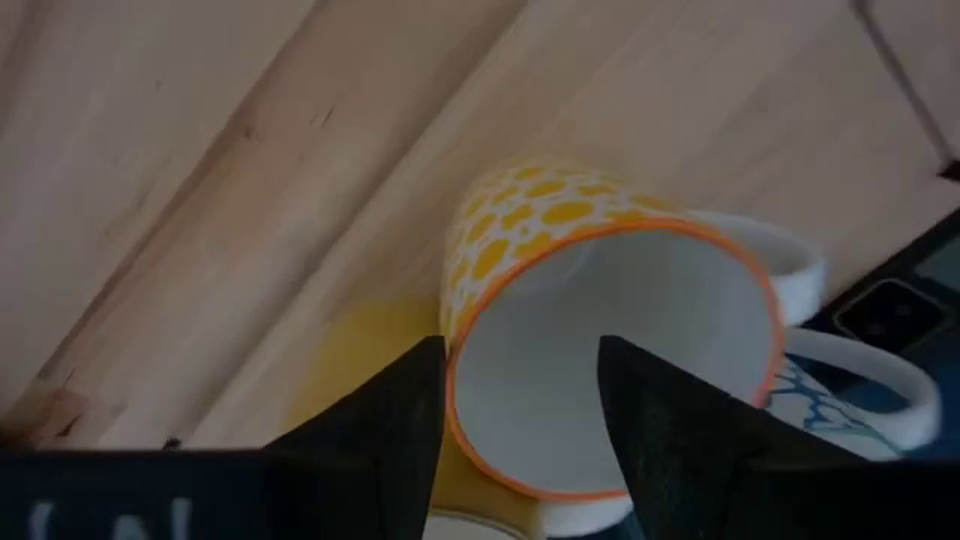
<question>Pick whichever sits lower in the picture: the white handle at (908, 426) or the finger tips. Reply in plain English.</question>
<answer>The white handle at (908, 426) is lower in the picture.</answer>
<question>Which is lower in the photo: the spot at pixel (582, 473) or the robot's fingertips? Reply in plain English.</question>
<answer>In the photo, the spot at pixel (582, 473) appears lower than the robot's fingertips.</answer>
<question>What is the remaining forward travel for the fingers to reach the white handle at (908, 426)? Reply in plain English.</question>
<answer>That'd be 0.036 m.</answer>
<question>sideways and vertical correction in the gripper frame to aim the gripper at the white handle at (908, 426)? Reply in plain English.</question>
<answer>Move 0.130 m right and 0.046 m down.</answer>
